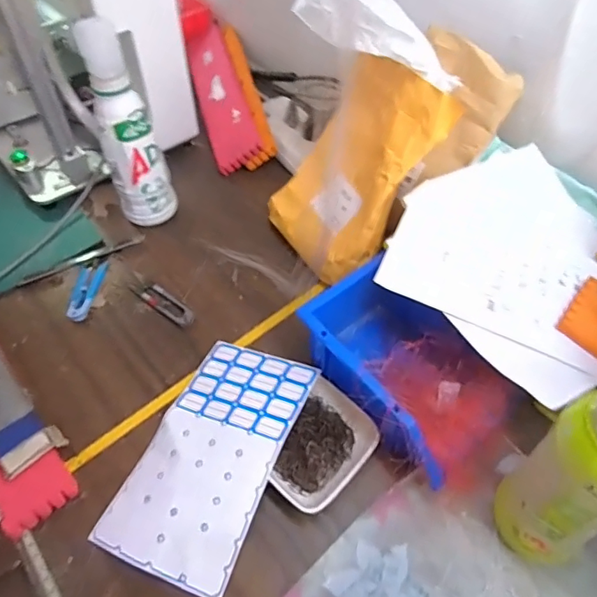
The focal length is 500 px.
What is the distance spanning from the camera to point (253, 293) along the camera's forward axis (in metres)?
0.57

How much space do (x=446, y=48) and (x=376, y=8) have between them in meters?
0.12

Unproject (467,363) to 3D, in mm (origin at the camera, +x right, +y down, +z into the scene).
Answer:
(146, 54, 435)

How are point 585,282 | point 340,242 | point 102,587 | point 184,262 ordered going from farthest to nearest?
point 184,262 > point 340,242 > point 585,282 > point 102,587

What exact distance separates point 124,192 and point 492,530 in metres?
0.51

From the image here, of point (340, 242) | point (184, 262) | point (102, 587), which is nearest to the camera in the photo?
point (102, 587)

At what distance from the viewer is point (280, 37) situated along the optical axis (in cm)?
108.2

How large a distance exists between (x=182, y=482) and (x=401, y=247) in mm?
281

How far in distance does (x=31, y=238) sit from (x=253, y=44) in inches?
29.02

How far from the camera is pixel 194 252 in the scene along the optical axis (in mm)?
607

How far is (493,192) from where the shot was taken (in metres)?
0.51

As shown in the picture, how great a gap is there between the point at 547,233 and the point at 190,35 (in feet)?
2.29

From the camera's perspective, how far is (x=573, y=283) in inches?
18.33

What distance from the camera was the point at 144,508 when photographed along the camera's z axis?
429mm

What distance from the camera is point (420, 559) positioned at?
16.29 inches

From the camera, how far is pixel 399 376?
0.46 meters

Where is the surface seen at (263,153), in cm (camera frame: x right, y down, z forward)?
(-5.0, -20.7, 68.8)

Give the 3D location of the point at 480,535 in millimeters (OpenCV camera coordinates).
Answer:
(149, 191, 428)

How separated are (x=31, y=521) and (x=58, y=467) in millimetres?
42

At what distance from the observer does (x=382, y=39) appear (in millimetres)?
424

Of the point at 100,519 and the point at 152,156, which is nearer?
the point at 100,519

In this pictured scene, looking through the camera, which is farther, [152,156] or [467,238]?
[152,156]
